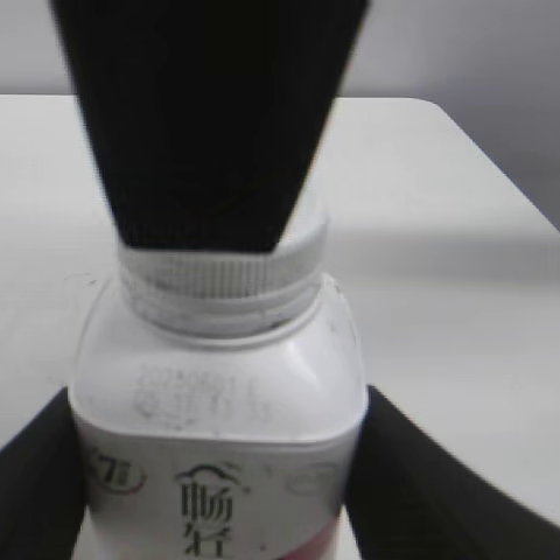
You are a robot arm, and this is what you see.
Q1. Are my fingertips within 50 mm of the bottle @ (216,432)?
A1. Yes

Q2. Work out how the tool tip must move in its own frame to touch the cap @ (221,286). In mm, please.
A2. 0 mm right; 39 mm up; 14 mm back

